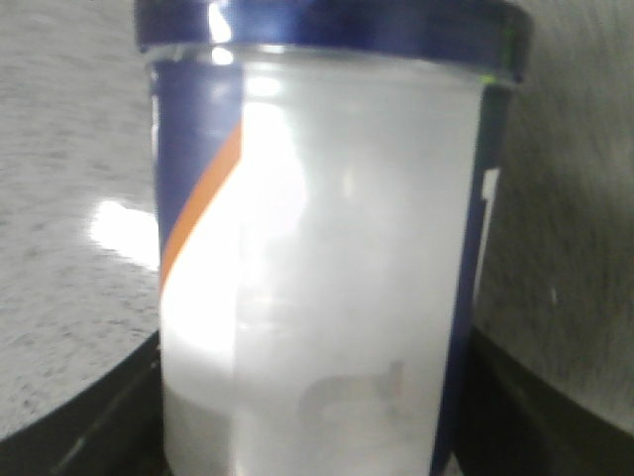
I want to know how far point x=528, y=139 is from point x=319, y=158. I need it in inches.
roughly 5.7 inches
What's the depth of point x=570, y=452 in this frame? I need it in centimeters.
Estimated at 6.4 centimeters.
